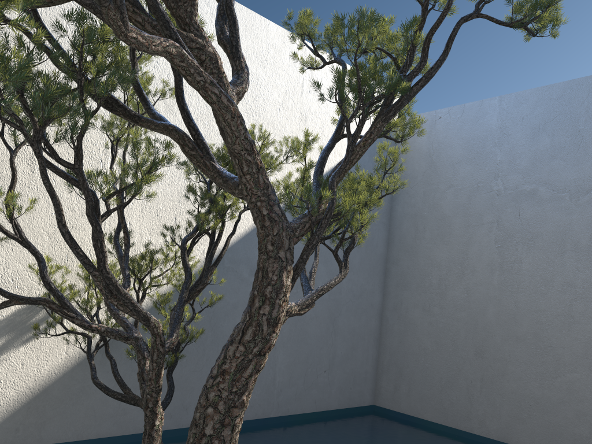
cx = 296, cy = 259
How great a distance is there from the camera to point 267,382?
12.9 feet

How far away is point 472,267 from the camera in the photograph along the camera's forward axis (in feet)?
13.9

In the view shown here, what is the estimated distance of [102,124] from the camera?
3.02m

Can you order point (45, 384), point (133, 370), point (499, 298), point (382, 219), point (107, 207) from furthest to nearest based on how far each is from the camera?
point (382, 219), point (499, 298), point (133, 370), point (45, 384), point (107, 207)

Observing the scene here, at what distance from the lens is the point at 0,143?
8.75ft

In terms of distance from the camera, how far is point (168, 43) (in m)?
1.37

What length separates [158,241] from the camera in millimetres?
3282

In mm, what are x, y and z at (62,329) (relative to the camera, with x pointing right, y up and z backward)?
(-1320, -397, -2893)

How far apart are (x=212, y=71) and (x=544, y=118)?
10.5ft

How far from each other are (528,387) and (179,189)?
2.89 metres

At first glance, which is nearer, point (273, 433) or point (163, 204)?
point (163, 204)

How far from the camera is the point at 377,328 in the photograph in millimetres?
4811

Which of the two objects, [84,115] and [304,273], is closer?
[84,115]

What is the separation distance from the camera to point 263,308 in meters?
1.59

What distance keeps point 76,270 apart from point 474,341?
9.91 feet

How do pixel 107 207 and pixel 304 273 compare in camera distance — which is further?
pixel 304 273

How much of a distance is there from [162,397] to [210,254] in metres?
1.33

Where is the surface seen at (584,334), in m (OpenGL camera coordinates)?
(2.00, -0.52, -3.56)

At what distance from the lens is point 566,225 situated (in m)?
3.73

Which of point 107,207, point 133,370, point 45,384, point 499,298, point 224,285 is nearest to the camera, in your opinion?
point 107,207

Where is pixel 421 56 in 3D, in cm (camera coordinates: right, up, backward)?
(45, 72, -182)

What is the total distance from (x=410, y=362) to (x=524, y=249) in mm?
1390

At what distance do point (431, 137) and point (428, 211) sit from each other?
0.68m
